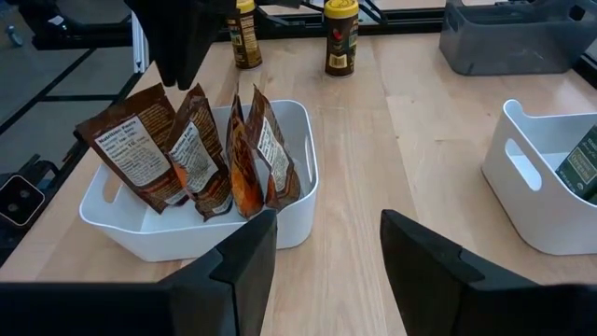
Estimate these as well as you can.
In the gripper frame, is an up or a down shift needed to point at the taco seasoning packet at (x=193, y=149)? down
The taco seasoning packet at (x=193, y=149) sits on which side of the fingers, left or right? left
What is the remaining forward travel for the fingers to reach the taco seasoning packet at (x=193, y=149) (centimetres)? approx. 15.6 cm
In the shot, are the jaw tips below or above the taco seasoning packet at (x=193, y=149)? below
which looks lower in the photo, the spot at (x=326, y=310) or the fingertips the spot at (x=326, y=310)
